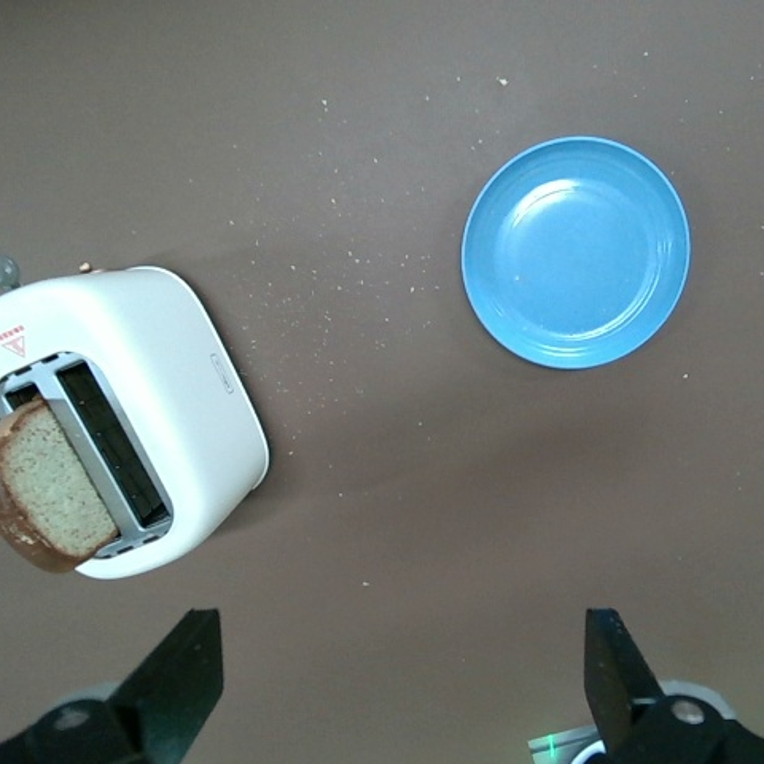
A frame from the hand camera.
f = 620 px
Question: A vertical line starts at the photo's centre and slides sideways. To reach a side edge without ever crossing the slice at (x=31, y=484), which way should it slide, right or left?
Answer: right

Question: If the left arm grips the slice at (x=31, y=484) across its width and the right arm grips the blue plate at (x=575, y=255) the same way, which arm's gripper is open narrower, right arm or left arm?
Answer: left arm

Question: If the screen darkens row by row starting at the bottom, which of the toaster at (x=123, y=350) or the slice at (x=31, y=484) goes dark first?
Answer: the slice

Question: To fill a windowsill from end to end, which would you need a smaller number of, the slice at (x=31, y=484) or the blue plate at (x=575, y=255)?
Answer: the blue plate

Question: If you crop this photo from the top edge downward, is the toaster at (x=123, y=350) the last of the two to be cut away, compared with the slice at (x=31, y=484)?
Answer: no

Question: Pushing the toaster at (x=123, y=350) from its left side in the image, would it travel toward the middle or the edge of the photo?
Answer: the middle

